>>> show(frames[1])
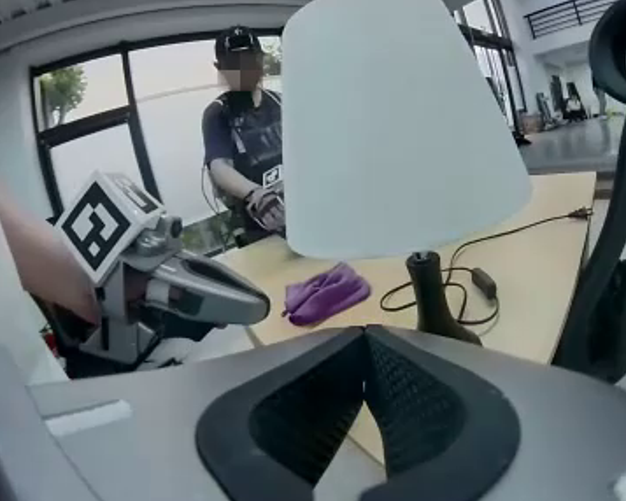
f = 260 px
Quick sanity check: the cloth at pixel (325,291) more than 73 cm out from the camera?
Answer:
no
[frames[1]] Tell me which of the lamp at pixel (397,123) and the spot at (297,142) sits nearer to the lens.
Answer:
the lamp at pixel (397,123)
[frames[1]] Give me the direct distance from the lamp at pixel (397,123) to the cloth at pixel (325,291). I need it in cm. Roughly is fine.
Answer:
around 35 cm
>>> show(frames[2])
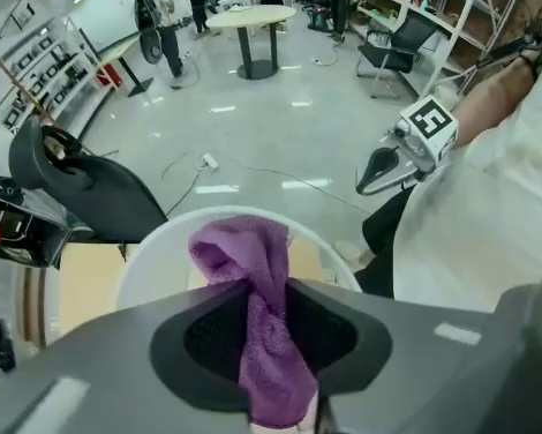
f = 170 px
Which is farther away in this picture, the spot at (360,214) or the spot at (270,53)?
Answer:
the spot at (270,53)
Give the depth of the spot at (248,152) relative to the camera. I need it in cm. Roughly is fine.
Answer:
around 141 cm
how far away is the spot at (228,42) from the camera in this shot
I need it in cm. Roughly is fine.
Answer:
around 222 cm
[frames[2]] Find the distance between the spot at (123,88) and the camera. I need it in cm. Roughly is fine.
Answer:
around 207 cm
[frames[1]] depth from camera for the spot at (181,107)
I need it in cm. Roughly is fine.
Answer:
around 221 cm
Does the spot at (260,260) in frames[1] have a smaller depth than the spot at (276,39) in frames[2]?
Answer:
yes
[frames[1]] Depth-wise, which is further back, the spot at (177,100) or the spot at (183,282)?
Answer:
the spot at (177,100)
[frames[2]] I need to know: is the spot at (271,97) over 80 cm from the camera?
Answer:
yes
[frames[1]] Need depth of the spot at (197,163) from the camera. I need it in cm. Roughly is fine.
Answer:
around 238 cm
